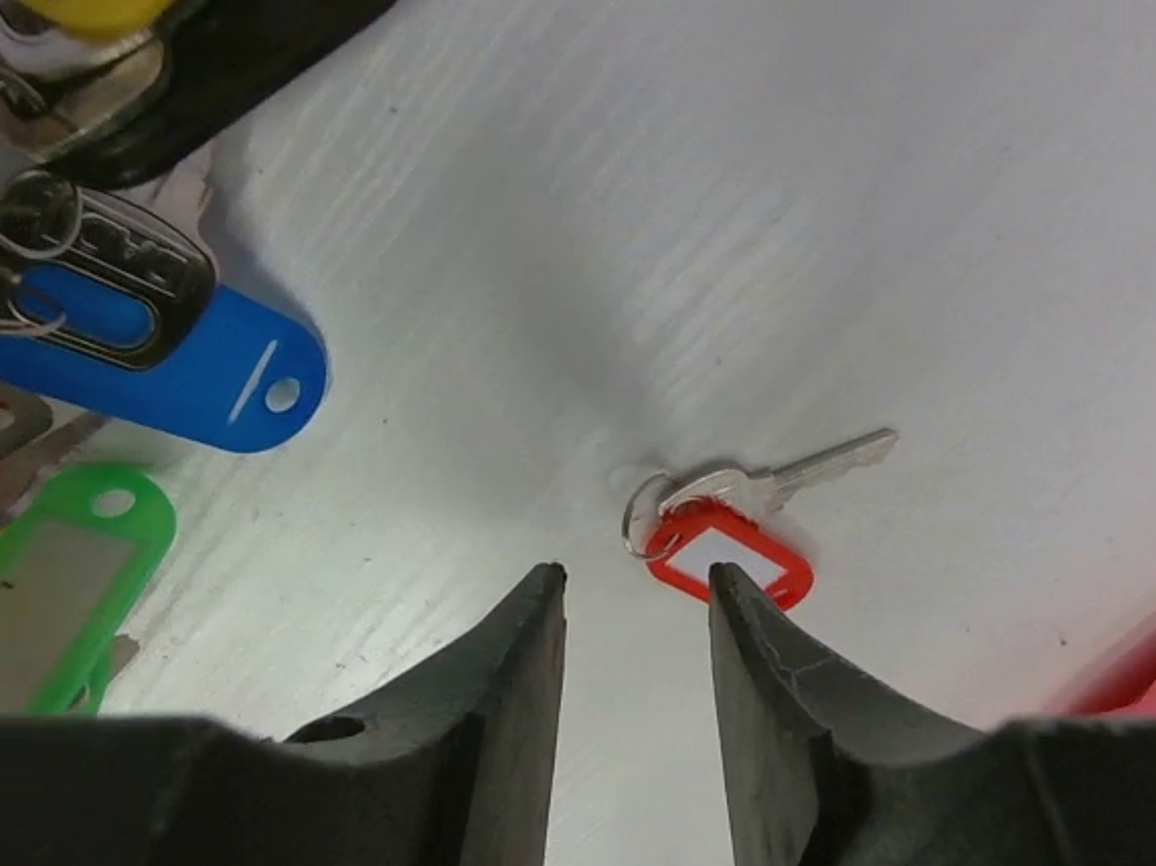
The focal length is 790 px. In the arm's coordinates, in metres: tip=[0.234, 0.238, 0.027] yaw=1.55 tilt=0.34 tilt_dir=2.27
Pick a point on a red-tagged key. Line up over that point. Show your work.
Red-tagged key: pixel (703, 535)
Spot straight below the gripper: (615, 517)
Offset right in the image ≈ 0.019 m
Offset up in the image ≈ -0.008 m
Image right, in the arm's axes = (cos(yaw), sin(yaw)) = (cos(1.55), sin(1.55)) = (0.021, 1.000)
Image up, in the arm's axes = (-sin(yaw), cos(yaw)) = (-1.000, 0.021)
Move = offset right * image right + offset up * image up = 0.019 * (0.021, 1.000) + (-0.008) * (-1.000, 0.021) = (0.008, 0.019) m
New position = tip + move = (0.234, 0.238) + (0.008, 0.019) = (0.242, 0.257) m
Length of the move = sqrt(0.008^2 + 0.019^2) = 0.021 m
Already lined up (within 0.02 m)? 0.021 >= 0.02, so no
